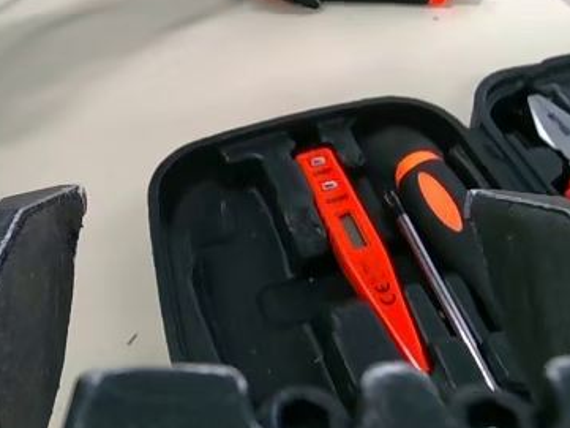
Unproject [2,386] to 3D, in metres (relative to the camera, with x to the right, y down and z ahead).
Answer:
(-0.029, 0.018, 0.063)

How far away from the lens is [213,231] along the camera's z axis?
0.26 meters

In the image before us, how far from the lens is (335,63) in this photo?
0.35m

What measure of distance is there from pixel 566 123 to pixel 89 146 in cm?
22.0

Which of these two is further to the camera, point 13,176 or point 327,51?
point 327,51

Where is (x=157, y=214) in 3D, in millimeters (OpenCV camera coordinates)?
(-49, 0, 240)

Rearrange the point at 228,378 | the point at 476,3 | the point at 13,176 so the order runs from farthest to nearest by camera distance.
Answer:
the point at 476,3
the point at 13,176
the point at 228,378

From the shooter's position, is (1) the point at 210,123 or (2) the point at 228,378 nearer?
(2) the point at 228,378

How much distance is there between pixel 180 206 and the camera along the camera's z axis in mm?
259

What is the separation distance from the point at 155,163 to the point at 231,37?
10.6 cm

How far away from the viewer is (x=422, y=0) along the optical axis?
0.38 meters

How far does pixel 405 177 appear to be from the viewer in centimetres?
26.5

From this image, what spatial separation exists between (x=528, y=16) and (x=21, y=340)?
37.7 centimetres

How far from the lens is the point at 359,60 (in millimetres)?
348

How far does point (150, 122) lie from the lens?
31.2cm

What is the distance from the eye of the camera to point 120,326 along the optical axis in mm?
241

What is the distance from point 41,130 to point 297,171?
136 mm

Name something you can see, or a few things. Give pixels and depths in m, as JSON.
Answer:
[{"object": "screwdriver", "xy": [433, 207], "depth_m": 0.252}, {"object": "orange tester pen", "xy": [362, 255], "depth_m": 0.240}]
